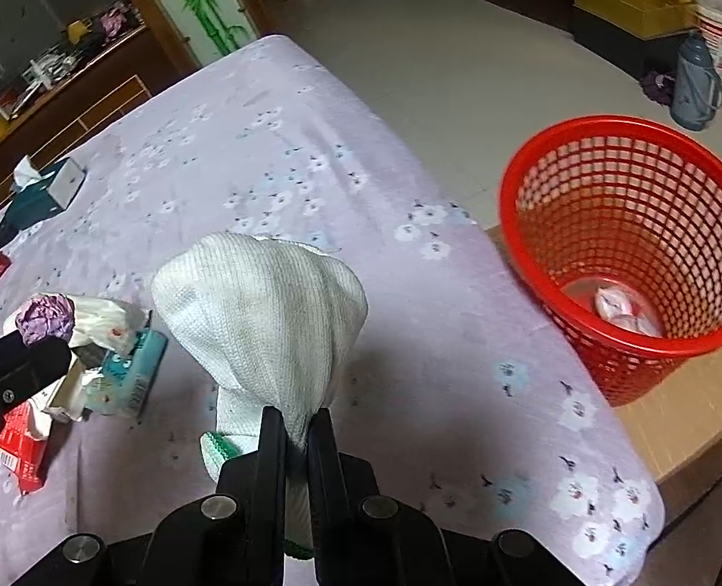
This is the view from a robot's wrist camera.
1. Is the red basket near [634, 240] nearer to the point the photo was taken from than the limp white glove near [266, 304]? Format: JSON
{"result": false}
2. Is the surface at [605, 189] nearer to the point the photo was taken from than the surface at [170, 566]? Format: JSON
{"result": false}
3. Is the surface at [85, 460] nearer to the point the photo was taken from than the surface at [325, 550]? Format: JSON
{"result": false}
4. Is the surface at [566, 551] nearer to the point the photo was taken from than the surface at [541, 80]? Format: JSON
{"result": true}
